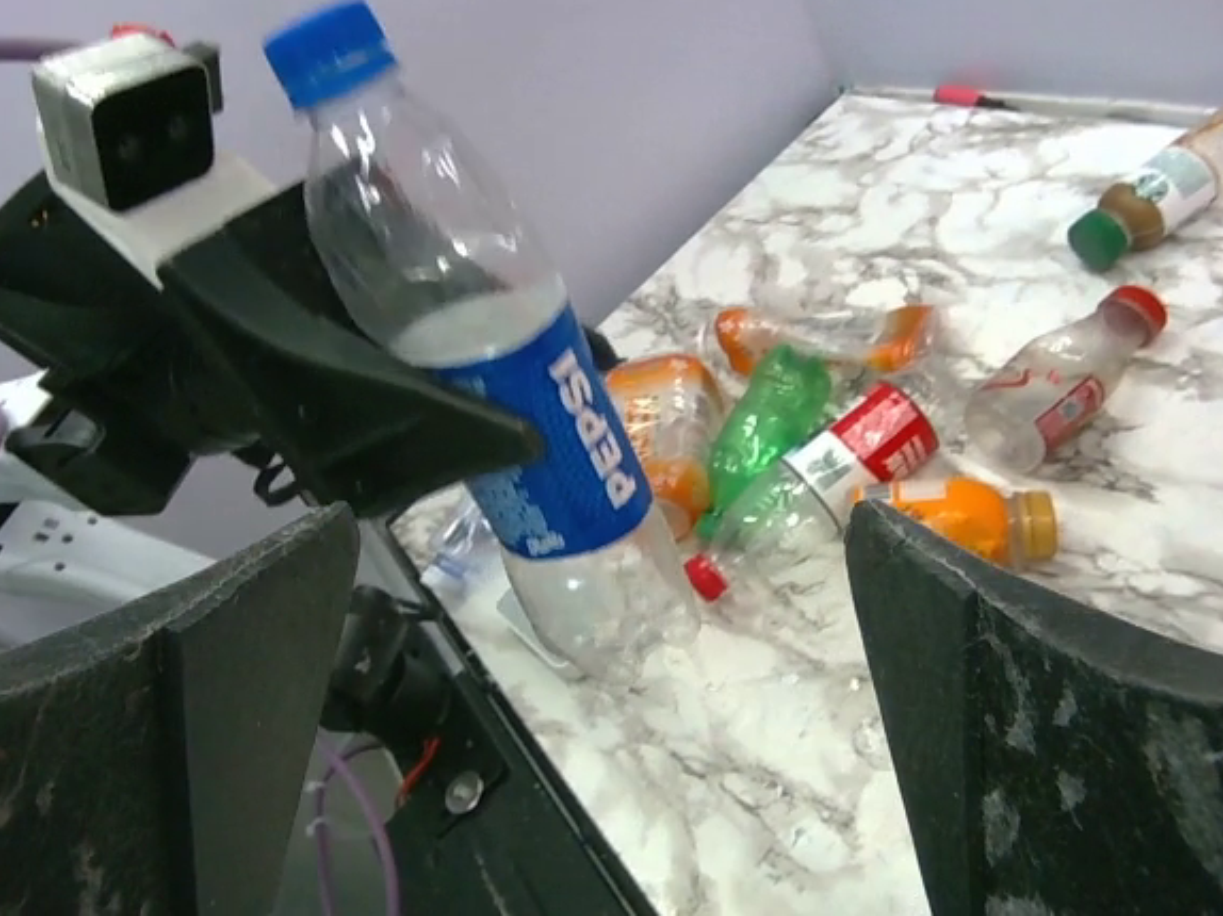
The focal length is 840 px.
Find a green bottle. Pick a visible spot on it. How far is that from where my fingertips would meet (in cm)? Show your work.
Where the fingertips would meet: pixel (598, 520), depth: about 14.9 cm
Green bottle: pixel (778, 414), depth: about 61.9 cm
Forward = object depth - fingertip depth = 61.9 - 14.9 = 47.0 cm
Right of the fingertips: about 11.5 cm
Down from the fingertips: about -1.7 cm
Straight-line distance = sqrt(forward^2 + right^2 + down^2) = sqrt(47.0^2 + 11.5^2 + (-1.7)^2) = 48.4 cm
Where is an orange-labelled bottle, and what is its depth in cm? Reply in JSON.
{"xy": [1010, 531], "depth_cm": 48.5}
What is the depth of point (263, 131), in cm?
70.0
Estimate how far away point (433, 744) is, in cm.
62.6
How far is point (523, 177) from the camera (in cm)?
84.3
